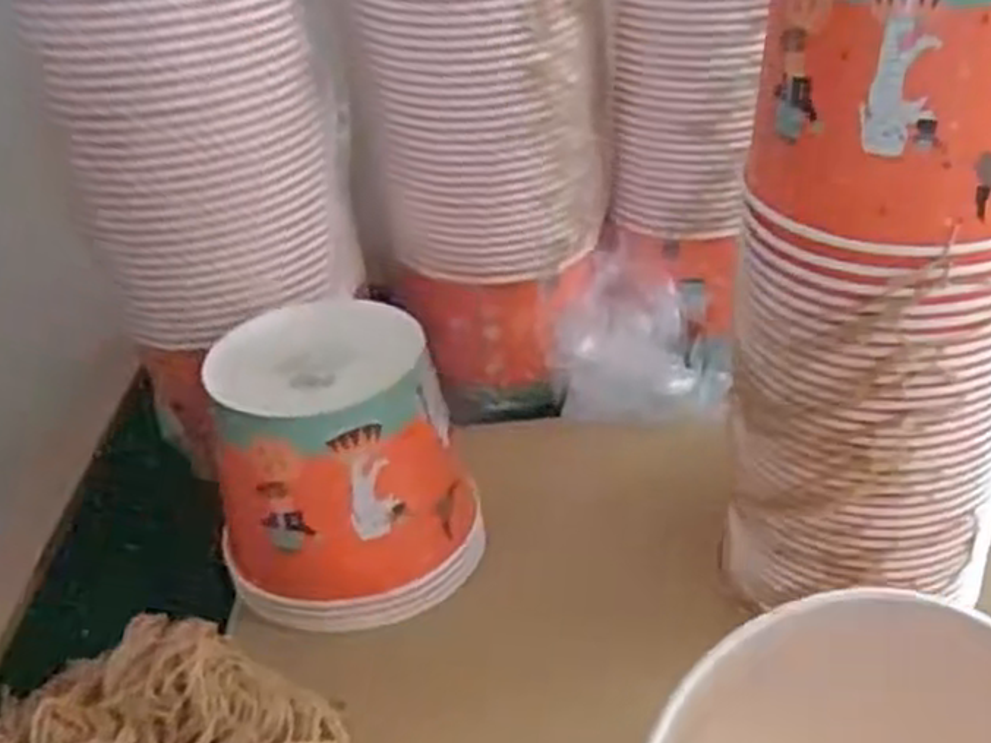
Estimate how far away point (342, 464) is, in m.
0.590
